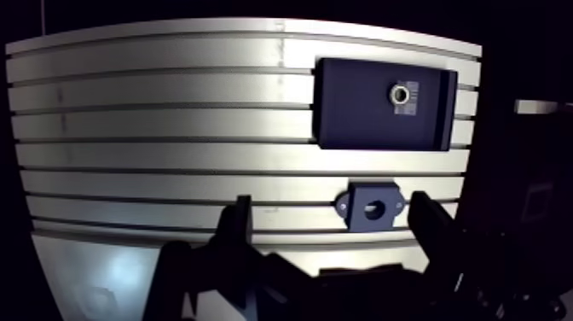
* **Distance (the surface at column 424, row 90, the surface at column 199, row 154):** 0.350 m
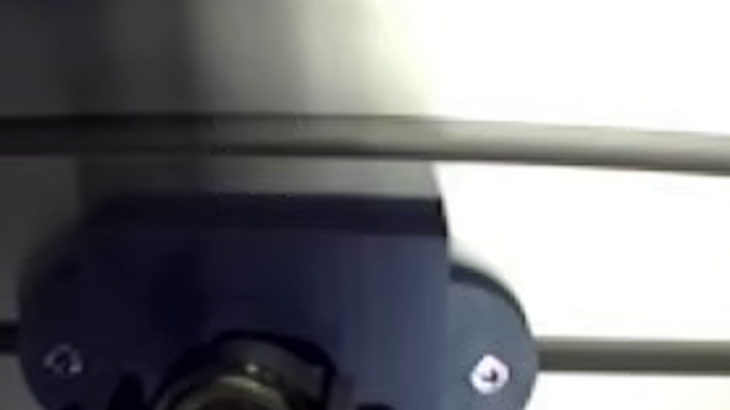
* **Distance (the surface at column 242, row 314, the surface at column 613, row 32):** 0.096 m
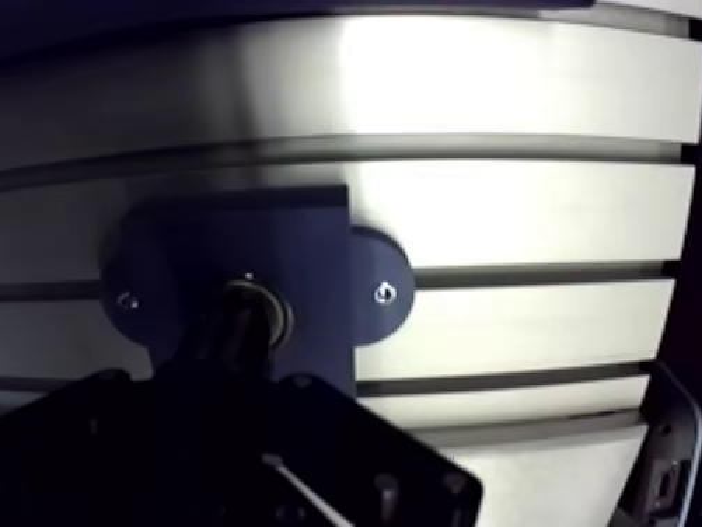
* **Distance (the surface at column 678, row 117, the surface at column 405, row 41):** 0.109 m
